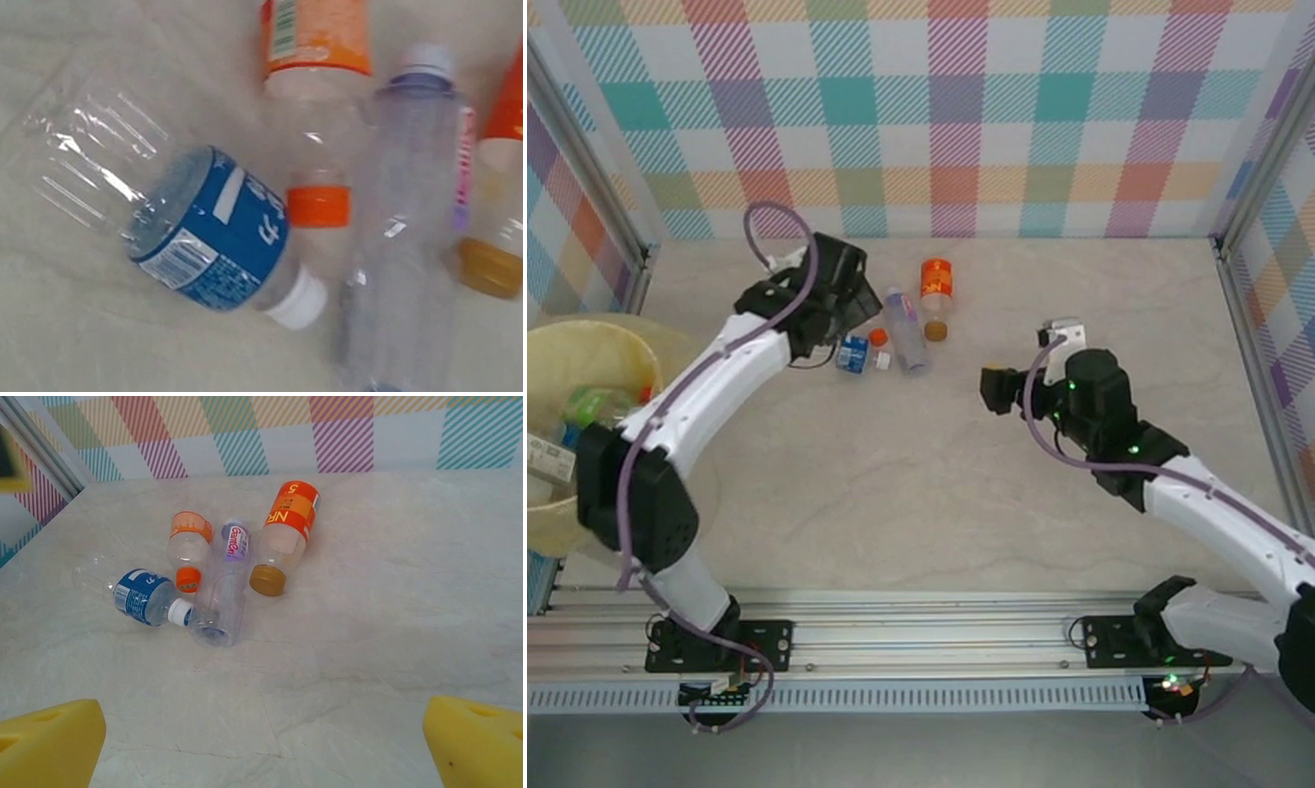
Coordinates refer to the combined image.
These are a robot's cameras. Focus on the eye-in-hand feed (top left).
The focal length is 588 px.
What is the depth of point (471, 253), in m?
0.29
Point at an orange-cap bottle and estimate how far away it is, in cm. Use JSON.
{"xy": [313, 54], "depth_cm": 26.5}
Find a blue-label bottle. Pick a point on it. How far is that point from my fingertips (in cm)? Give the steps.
Where the fingertips would meet: pixel (252, 388), depth ≈ 9.3 cm
Blue-label bottle: pixel (212, 230), depth ≈ 23.0 cm
Forward = object depth - fingertip depth = 23.0 - 9.3 = 13.7 cm
Right of the fingertips ≈ -1.5 cm
Down from the fingertips ≈ -1.1 cm
Total distance = √(forward² + right² + down²) = √(13.7² + (-1.5)² + (-1.1)²) = 13.8 cm
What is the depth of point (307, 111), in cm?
26.9
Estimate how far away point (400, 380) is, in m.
0.27
